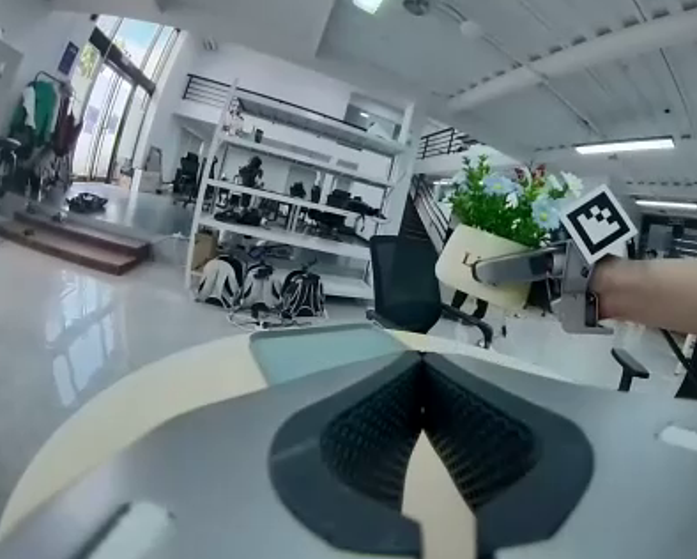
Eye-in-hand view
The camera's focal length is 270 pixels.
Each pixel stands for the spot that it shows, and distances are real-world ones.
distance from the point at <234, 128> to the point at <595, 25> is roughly 3.15 meters
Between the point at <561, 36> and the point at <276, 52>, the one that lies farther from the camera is the point at <276, 52>.
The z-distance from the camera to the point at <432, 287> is 1.40 meters.
